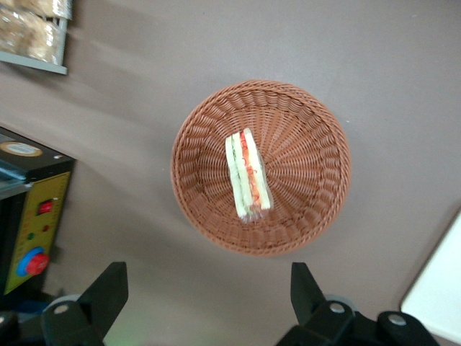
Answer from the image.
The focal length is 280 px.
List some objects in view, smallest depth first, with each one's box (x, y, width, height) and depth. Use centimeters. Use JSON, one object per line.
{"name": "wrapped sandwich", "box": [225, 128, 48, 95], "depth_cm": 40.0}
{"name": "black yellow control box", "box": [0, 128, 75, 169], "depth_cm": 44.8}
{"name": "plastic wrapped bread", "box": [0, 8, 63, 56], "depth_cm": 45.1}
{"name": "brown wicker basket", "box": [171, 80, 179, 176], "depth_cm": 47.7}
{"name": "grey rack", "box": [0, 18, 68, 57], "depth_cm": 47.9}
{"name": "white tray", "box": [401, 212, 60, 132], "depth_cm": 52.5}

